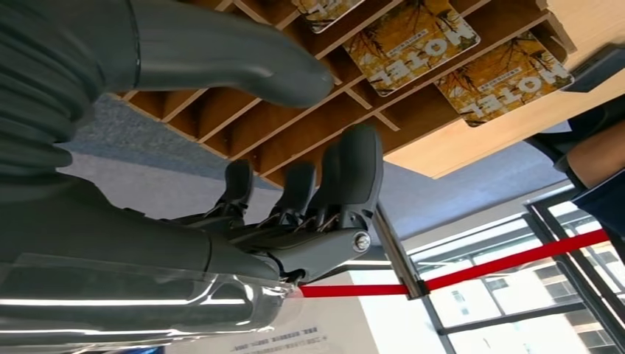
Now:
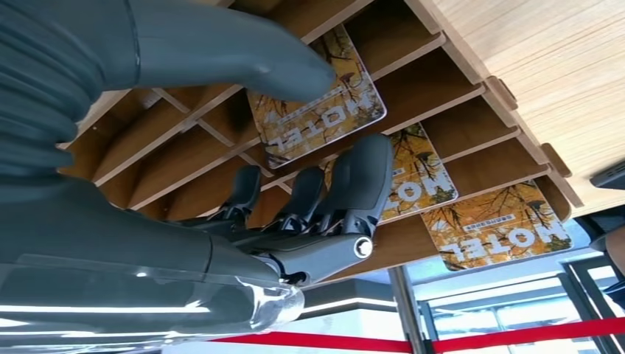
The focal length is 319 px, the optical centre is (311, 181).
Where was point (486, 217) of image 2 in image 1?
[496, 74]
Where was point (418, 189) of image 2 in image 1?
[443, 43]
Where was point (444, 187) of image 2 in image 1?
[467, 35]
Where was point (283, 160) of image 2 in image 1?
[327, 22]
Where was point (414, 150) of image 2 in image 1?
[433, 12]
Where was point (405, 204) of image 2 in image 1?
[434, 58]
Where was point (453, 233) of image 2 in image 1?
[470, 95]
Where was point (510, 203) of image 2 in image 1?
[515, 58]
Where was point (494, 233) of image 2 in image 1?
[506, 86]
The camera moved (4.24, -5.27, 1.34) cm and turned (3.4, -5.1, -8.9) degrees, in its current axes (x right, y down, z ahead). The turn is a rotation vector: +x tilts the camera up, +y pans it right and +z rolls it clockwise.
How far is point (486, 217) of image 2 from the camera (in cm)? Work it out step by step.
Match in image 1: (496, 74)
Lens distortion: small
With the camera's turn undone = (496, 74) rotated by (-3.4, 5.1, 8.9) degrees = (547, 122)
Shift in y = 122 - 217 = -95 px
Pixels from centre = 122 - 181 = -59 px
Depth = (focal length * move down - pixels from centre * move ahead) / shift = (319 * (-5.27) - (-59) * 1.34) / (-95) = (-1681.13 - (-79.06)) / (-95) = -1602.07 / (-95) = 16.9 cm
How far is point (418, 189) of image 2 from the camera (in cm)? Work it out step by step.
Match in image 1: (443, 43)
Lens distortion: small
With the camera's turn undone = (443, 43) rotated by (-3.4, 5.1, 8.9) degrees = (493, 84)
Shift in y = 84 - 189 = -105 px
Pixels from centre = 84 - 181 = -97 px
Depth = (focal length * move down - pixels from centre * move ahead) / shift = (319 * (-5.27) - (-97) * 1.34) / (-105) = (-1681.13 - (-129.98)) / (-105) = -1551.15 / (-105) = 14.8 cm
